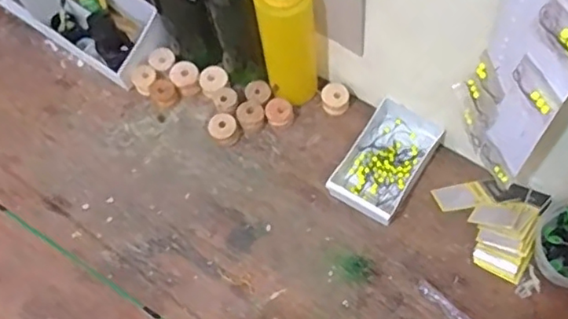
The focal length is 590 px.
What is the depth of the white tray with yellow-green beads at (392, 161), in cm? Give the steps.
Opposite edges: (415, 113), (354, 208)
Real span ≈ 13.7 cm
Span in pixels = √((415 − 354)² + (208 − 113)²) = 113 px
Depth = focal length × real span ÷ span in pixels = 590 × 13.7 ÷ 113 = 71.5 cm
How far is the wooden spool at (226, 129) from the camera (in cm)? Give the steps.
Opposite edges: (207, 129), (241, 129)
Real span ≈ 4.2 cm
Span in pixels = 241 − 207 = 34 px
Depth = focal length × real span ÷ span in pixels = 590 × 4.2 ÷ 34 = 72.9 cm
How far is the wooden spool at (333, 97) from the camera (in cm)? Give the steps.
Opposite edges: (335, 82), (335, 115)
Real span ≈ 4.1 cm
Span in pixels = 115 − 82 = 33 px
Depth = focal length × real span ÷ span in pixels = 590 × 4.1 ÷ 33 = 73.3 cm
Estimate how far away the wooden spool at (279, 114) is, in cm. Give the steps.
Opposite edges: (264, 112), (294, 112)
Real span ≈ 3.6 cm
Span in pixels = 294 − 264 = 30 px
Depth = focal length × real span ÷ span in pixels = 590 × 3.6 ÷ 30 = 70.8 cm
